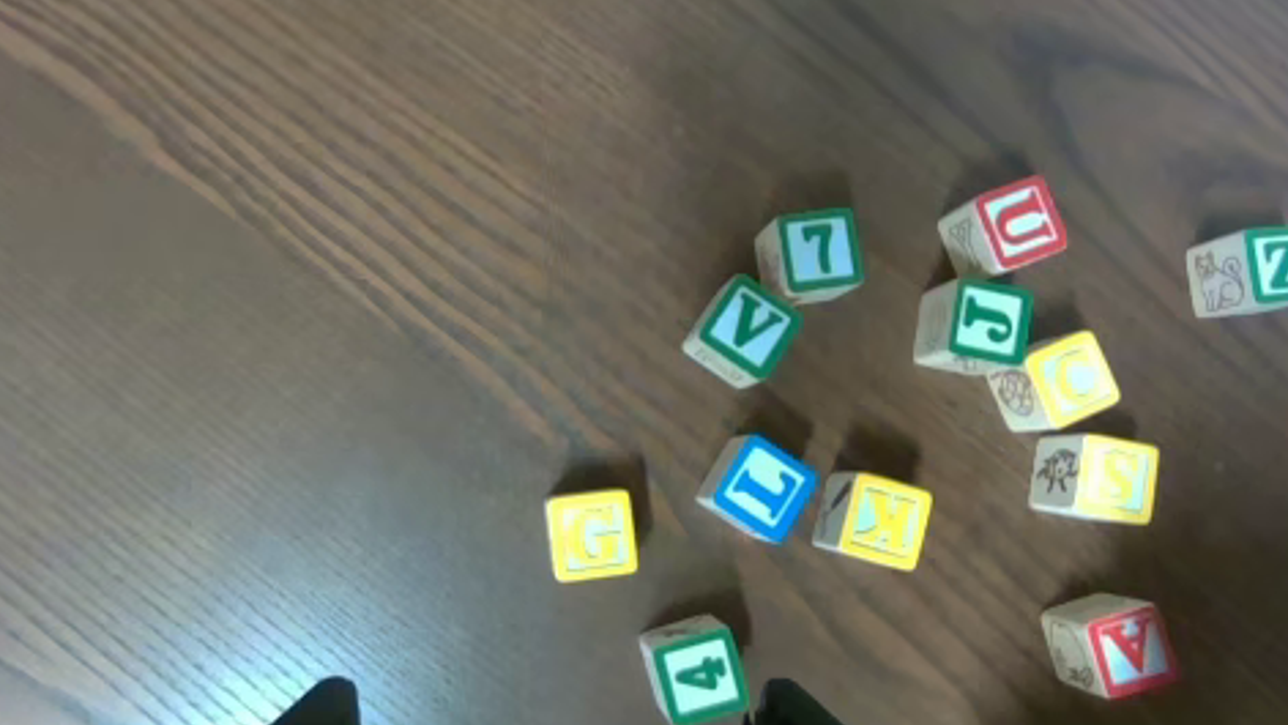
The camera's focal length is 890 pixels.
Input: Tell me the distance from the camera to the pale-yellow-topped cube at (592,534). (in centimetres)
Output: 32.1
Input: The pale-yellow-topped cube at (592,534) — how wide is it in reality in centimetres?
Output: 3.2
